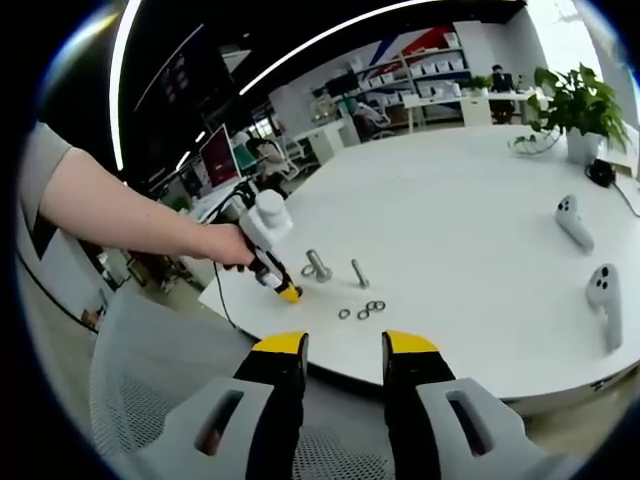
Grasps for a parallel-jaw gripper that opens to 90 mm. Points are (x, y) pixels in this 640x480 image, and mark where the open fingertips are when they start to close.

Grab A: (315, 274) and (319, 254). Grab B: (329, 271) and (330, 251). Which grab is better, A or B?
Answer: A

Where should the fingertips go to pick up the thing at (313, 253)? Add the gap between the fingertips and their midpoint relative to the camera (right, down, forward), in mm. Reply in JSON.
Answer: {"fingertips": [[304, 268], [330, 260]], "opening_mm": 53, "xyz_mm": [-36, 45, 394]}

